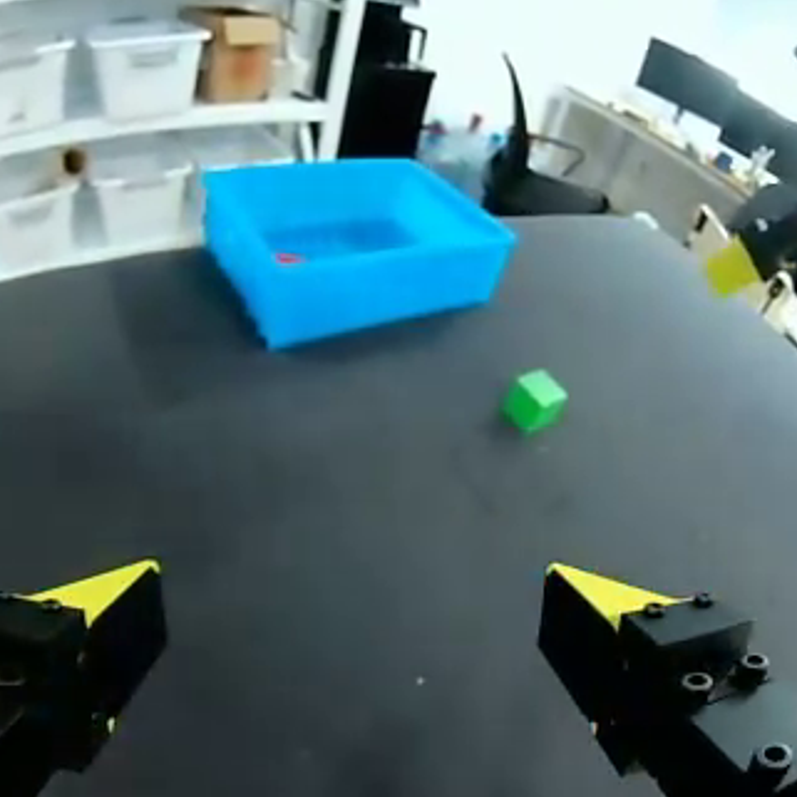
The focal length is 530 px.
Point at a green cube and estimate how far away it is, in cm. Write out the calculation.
Pixel: (535, 400)
Edge pixels: (513, 422), (556, 379)
Span in pixels = √((556 - 513)² + (422 - 379)²) = 61 px
Actual span ≈ 4.4 cm
Depth = focal length × actual span / span in pixels = 530 × 4.4 / 61 = 38.2 cm
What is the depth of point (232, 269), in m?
0.403
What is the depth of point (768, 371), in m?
0.525
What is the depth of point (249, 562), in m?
0.257
